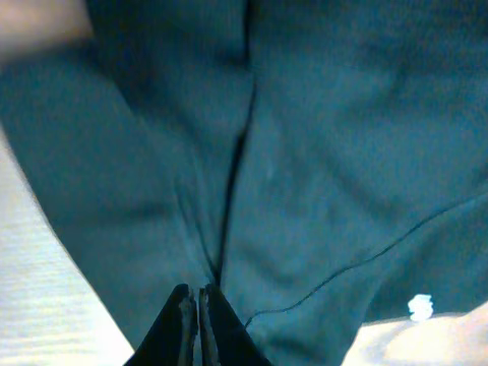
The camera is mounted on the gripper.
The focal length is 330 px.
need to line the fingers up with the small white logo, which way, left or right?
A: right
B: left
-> A
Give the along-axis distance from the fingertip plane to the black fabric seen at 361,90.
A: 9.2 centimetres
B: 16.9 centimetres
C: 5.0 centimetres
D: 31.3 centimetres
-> A
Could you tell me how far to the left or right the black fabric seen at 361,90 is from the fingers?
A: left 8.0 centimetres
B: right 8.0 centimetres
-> B
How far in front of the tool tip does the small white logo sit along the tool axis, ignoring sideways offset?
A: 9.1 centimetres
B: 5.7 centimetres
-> A
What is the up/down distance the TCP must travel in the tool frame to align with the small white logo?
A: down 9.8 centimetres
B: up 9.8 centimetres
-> A
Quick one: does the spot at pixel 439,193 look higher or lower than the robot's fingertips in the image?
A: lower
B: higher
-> B
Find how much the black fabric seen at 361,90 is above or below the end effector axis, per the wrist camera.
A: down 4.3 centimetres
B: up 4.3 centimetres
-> B
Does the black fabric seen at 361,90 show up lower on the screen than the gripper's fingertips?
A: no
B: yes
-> A
